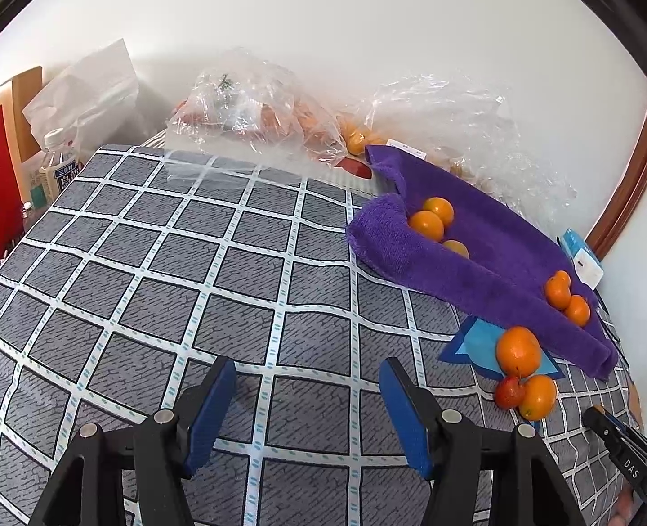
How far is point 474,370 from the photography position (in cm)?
15.1

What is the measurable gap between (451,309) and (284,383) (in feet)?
0.436

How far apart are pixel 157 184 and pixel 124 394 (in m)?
0.165

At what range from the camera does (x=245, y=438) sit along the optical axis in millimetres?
92

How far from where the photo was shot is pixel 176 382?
100 millimetres

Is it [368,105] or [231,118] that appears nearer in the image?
[231,118]

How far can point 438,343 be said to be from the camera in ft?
0.526

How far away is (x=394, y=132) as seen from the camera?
0.362 meters

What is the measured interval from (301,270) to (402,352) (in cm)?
7.8

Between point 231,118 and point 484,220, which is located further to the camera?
point 484,220

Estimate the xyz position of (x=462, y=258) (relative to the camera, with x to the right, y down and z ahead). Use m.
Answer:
(0.095, -0.005, 0.172)

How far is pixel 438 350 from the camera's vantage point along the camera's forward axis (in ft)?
0.513

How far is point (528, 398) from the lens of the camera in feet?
0.422

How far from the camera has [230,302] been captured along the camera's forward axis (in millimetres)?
139

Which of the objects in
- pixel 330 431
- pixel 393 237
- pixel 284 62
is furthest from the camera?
pixel 284 62

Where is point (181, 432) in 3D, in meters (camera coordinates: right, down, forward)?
(-0.039, 0.046, 0.058)

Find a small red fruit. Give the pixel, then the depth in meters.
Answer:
(509, 392), 0.131 meters

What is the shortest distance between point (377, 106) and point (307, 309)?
338mm
